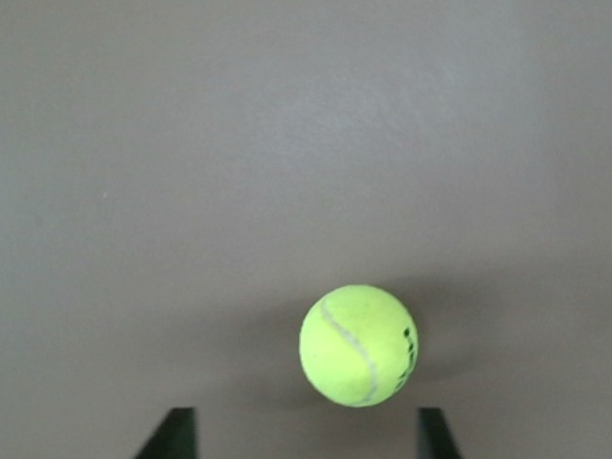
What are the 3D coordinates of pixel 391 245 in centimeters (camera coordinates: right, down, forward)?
(5.1, 1.0, 31.0)

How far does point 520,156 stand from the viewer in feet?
0.974

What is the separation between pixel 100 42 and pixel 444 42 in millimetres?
202

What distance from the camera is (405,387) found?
1.026 feet

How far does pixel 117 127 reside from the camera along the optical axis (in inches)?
12.64

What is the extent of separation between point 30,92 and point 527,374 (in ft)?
1.123

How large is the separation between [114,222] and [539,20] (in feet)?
0.907

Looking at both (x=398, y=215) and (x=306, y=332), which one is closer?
(x=306, y=332)

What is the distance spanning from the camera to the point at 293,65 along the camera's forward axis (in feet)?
1.013

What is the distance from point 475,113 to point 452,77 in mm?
24

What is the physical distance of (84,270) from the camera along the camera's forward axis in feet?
1.073

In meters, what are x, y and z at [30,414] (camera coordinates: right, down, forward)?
(-0.171, 0.116, 0.335)

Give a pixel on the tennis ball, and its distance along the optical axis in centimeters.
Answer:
(359, 344), 26.0 centimeters

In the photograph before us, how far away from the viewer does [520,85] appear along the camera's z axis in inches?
11.58

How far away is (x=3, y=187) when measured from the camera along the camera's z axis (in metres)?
0.329

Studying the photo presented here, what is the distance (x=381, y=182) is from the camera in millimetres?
309

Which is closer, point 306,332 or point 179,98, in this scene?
point 306,332
